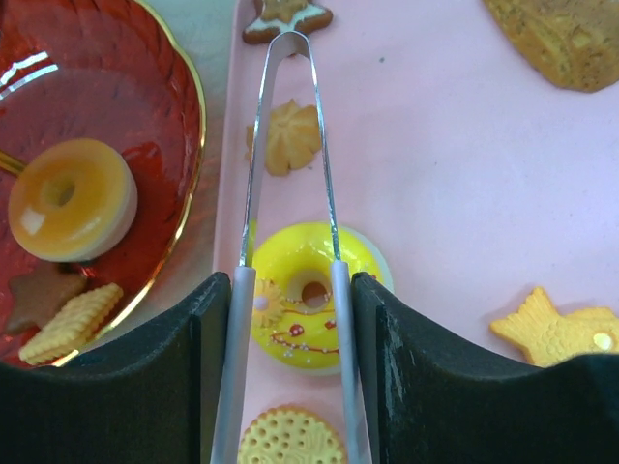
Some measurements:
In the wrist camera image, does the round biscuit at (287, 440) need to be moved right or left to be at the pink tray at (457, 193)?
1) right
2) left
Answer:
1) right
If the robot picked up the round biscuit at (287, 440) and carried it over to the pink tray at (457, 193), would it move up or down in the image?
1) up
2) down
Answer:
1) up
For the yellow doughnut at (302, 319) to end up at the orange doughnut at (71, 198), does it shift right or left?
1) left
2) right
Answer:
1) left
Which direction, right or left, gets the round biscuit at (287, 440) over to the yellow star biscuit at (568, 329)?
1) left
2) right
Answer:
2) right
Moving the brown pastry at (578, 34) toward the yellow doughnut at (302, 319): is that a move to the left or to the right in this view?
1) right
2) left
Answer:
2) left
